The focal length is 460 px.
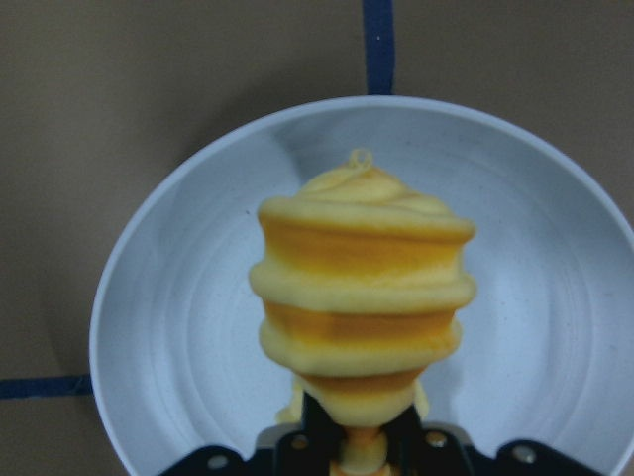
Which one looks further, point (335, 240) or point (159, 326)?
point (159, 326)

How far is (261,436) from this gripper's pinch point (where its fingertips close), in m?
0.04

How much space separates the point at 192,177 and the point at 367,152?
0.187 ft

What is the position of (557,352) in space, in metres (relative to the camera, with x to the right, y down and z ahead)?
(0.095, 0.046, 0.183)

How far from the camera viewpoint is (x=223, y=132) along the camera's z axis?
6.58 inches

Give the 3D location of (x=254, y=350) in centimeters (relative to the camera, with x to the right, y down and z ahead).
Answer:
(-2.7, 4.6, 19.1)

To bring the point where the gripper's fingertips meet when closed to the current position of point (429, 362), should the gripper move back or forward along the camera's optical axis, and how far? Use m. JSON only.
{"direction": "back", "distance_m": 0.045}

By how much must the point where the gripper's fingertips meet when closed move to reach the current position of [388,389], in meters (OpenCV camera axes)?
(0.005, -0.020, -0.046)

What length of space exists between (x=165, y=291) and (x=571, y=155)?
6.15 inches

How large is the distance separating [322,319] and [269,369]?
3.73 inches

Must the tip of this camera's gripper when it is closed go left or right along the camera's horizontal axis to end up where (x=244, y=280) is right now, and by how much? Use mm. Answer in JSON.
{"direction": "left", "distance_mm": 41}

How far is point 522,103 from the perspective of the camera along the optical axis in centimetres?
16.0

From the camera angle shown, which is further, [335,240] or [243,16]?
[243,16]

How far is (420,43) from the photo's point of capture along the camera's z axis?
0.510 ft

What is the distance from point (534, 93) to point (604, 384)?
110mm

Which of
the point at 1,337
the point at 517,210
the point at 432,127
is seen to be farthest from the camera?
the point at 1,337

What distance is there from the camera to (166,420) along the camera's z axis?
18.8cm

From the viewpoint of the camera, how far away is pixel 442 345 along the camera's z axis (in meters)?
0.12

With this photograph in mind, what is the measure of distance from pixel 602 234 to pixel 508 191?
0.04 m

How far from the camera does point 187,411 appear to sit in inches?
7.59

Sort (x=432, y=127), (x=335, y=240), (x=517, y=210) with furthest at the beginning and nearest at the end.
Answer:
1. (x=517, y=210)
2. (x=432, y=127)
3. (x=335, y=240)

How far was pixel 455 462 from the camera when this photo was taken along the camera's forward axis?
0.10m

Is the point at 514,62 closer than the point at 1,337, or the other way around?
the point at 514,62

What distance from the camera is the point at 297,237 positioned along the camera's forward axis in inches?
4.26

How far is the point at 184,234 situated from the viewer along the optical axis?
0.538 feet

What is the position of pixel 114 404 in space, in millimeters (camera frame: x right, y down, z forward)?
(-77, 62, 173)

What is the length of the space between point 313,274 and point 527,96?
10.6cm
